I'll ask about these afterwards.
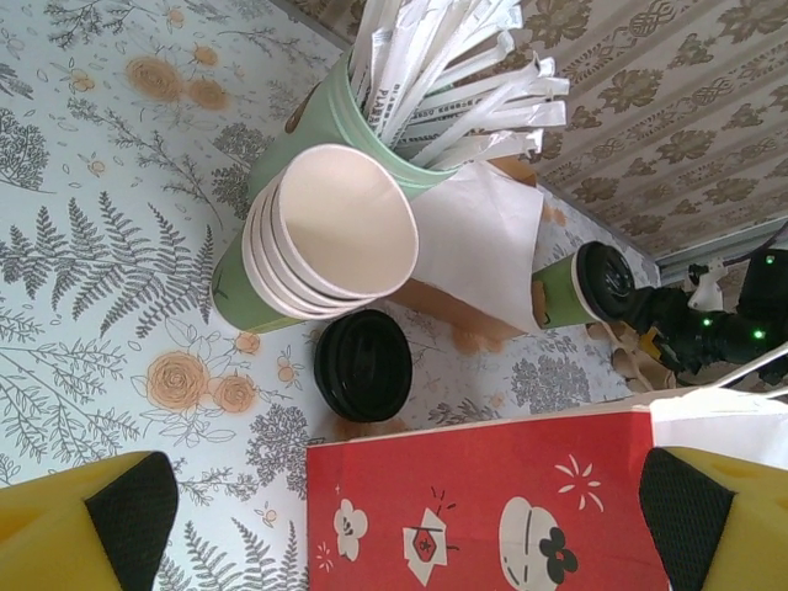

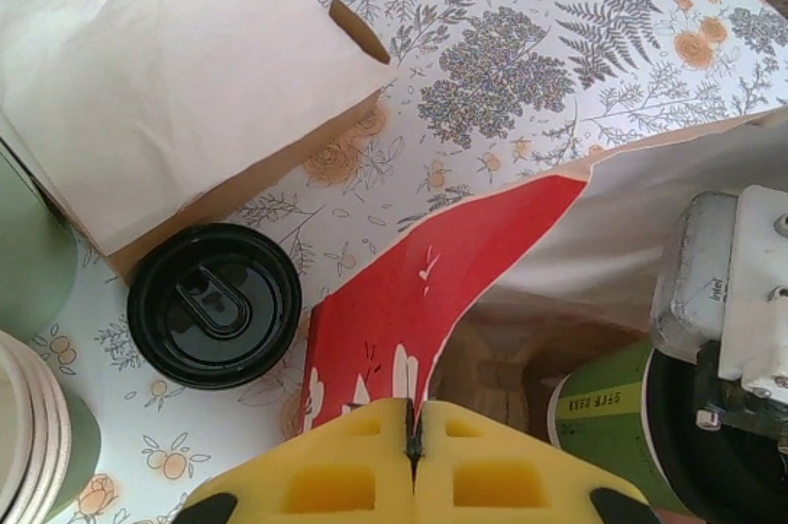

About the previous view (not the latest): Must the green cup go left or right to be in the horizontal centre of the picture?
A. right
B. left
B. left
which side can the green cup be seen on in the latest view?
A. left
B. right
A. left
